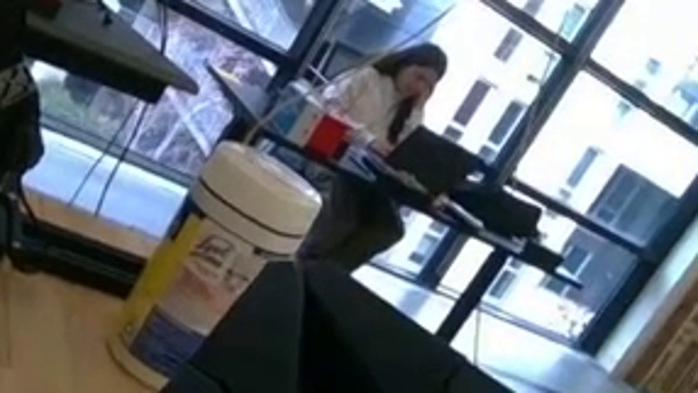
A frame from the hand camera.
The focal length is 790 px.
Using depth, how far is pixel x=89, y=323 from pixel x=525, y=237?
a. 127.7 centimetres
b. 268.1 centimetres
b.
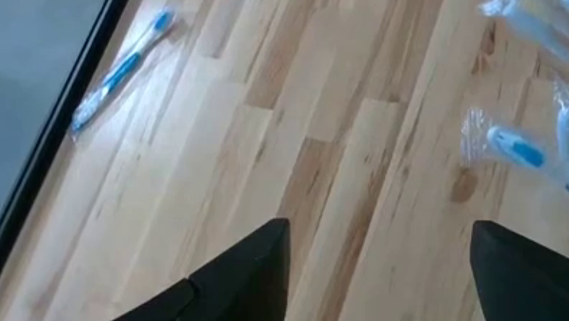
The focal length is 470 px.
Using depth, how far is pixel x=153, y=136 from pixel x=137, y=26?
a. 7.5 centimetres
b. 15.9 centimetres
b.
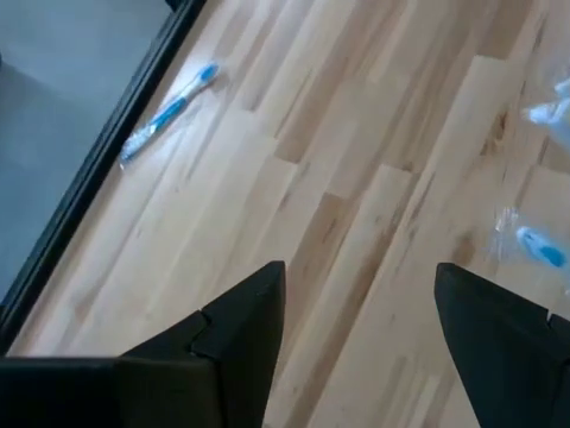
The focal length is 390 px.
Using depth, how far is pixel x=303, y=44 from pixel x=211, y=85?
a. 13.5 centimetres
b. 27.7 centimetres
a.
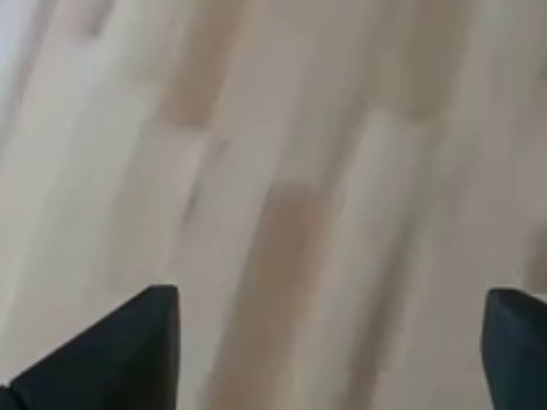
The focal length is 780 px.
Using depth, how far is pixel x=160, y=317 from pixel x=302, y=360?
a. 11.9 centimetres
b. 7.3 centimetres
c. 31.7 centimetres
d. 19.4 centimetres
c.
